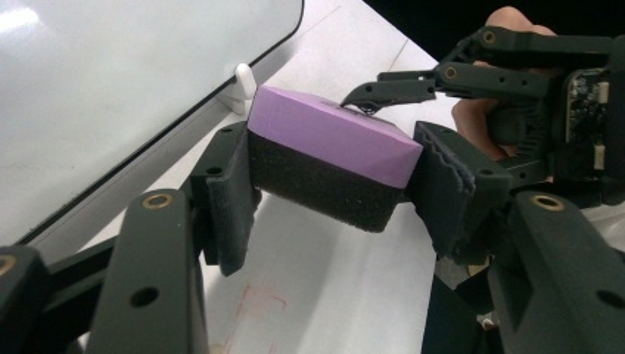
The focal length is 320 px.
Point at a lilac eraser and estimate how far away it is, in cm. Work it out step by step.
Pixel: (345, 137)
Edges: (254, 104), (414, 164)
Size in pixels = √((414 − 254)² + (164 − 104)²) = 171 px
Physical size ≈ 5.2 cm
Depth = focal length × physical size / size in pixels = 320 × 5.2 / 171 = 9.7 cm
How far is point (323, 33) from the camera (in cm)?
33.7
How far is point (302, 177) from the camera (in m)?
0.103
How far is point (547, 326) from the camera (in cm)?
5.3
